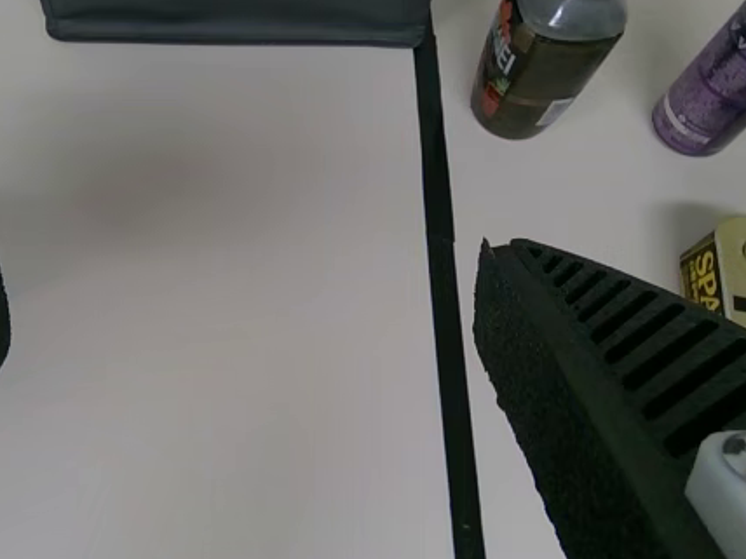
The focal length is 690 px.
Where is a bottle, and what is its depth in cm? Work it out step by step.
Location: (558, 25)
Opposite edges: (500, 4), (612, 47)
Size in the image = sqrt((612 - 500)**2 + (47 - 4)**2) = 120 px
Real size ~ 7.2 cm
Distance = focal length * real size / size in the image = 690 * 7.2 / 120 = 41.4 cm
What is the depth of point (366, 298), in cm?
45.7
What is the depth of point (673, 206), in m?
0.491
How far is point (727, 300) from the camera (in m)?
0.412
